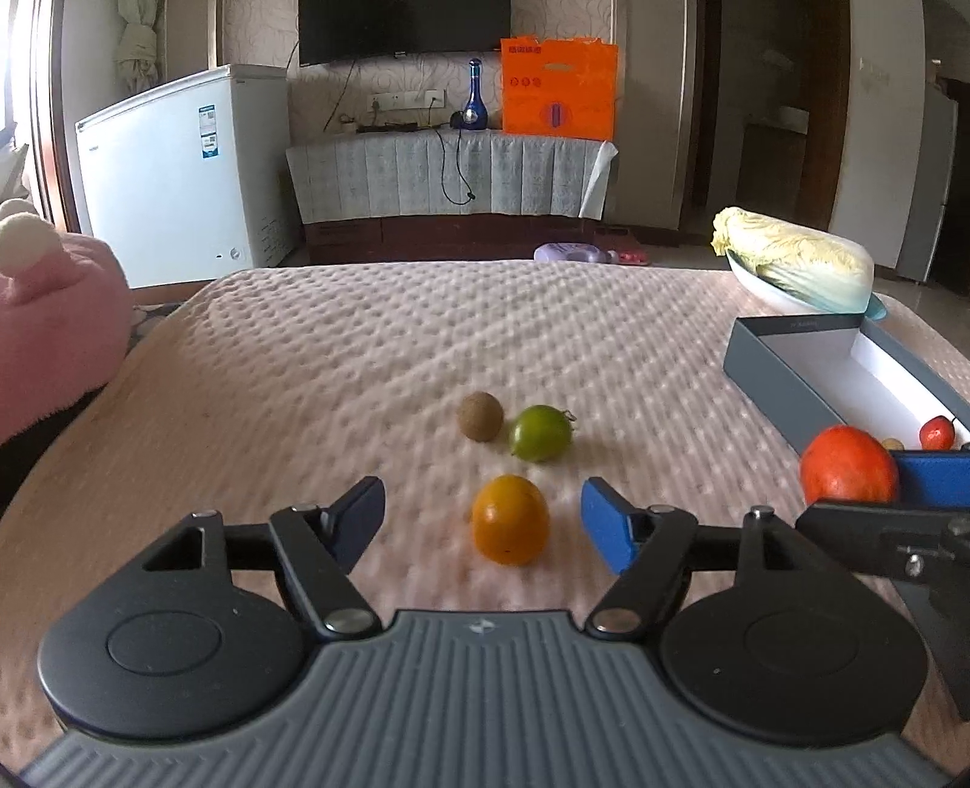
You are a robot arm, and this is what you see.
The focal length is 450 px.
Based on the image, is the orange fruit at (510, 513) more than 0.6in across? (yes/no)

Yes

i want the green fruit at (540, 436) where the brown fruit at (479, 411) is. how far left/right, up/down and forward/back in camera terms? Measure in inches.

Left by 1.2in / up by 0.4in / forward by 0.6in

How should the orange fruit at (510, 513) be displaced, using the camera's left/right, up/down and forward/back directions, so that it sits where the green fruit at (540, 436) is? Measure in inches.

Right by 0.7in / up by 0.9in / forward by 2.2in

Is the green fruit at (540, 436) narrow enough to fit between fingers with a 0.61in opening? (yes/no)

No

Does the brown fruit at (479, 411) measure over 2.2in across? (yes/no)

No

